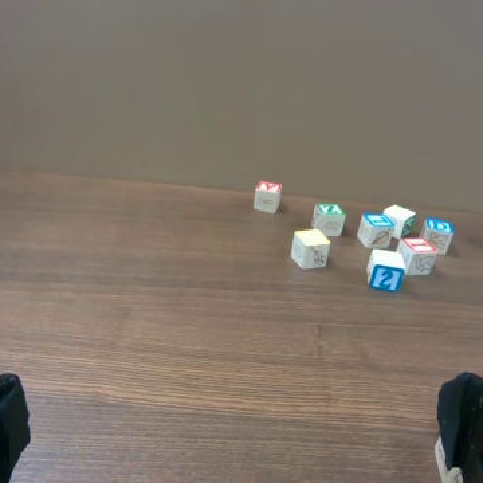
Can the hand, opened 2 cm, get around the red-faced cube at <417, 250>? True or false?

false

